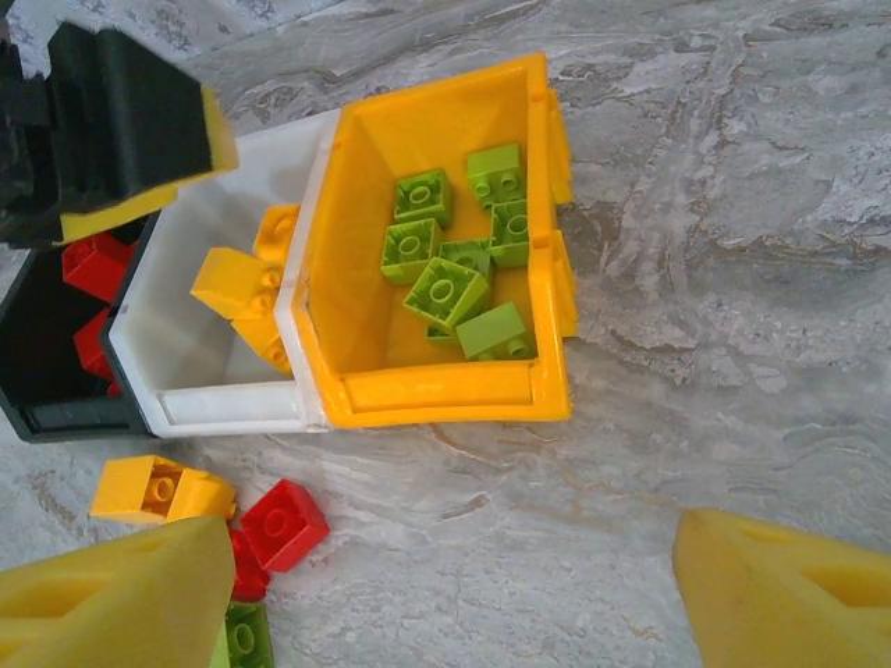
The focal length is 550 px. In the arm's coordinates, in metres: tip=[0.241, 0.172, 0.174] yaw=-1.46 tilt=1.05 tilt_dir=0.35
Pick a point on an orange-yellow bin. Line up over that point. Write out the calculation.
Orange-yellow bin: pixel (446, 397)
Where the gripper would land: (605, 614)
Offset right in the image ~ -0.051 m
Offset up in the image ~ 0.089 m
Image right, in the arm's axes = (cos(yaw), sin(yaw)) = (cos(-1.46), sin(-1.46)) = (0.111, -0.994)
Image up, in the arm's axes = (-sin(yaw), cos(yaw)) = (0.994, 0.111)
Move = offset right * image right + offset up * image up = -0.051 * (0.111, -0.994) + 0.089 * (0.994, 0.111) = (0.083, 0.061) m
Goal = tip + move = (0.241, 0.172) + (0.083, 0.061) = (0.324, 0.233) m
Distance to move = sqrt(0.083**2 + 0.061**2) = 0.103 m
Lined up already (within 0.02 m)? 0.103 >= 0.02, so no
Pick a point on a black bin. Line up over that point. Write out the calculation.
Black bin: pixel (63, 422)
Where the gripper would land: (605, 614)
Offset right in the image ~ -0.315 m
Offset up in the image ~ 0.122 m
Image right, in the arm's axes = (cos(yaw), sin(yaw)) = (cos(-1.46), sin(-1.46)) = (0.111, -0.994)
Image up, in the arm's axes = (-sin(yaw), cos(yaw)) = (0.994, 0.111)
Move = offset right * image right + offset up * image up = -0.315 * (0.111, -0.994) + 0.122 * (0.994, 0.111) = (0.086, 0.327) m
Goal = tip + move = (0.241, 0.172) + (0.086, 0.327) = (0.327, 0.499) m
Distance to move = sqrt(0.086**2 + 0.327**2) = 0.338 m
Lined up already (within 0.02 m)? 0.338 >= 0.02, so no
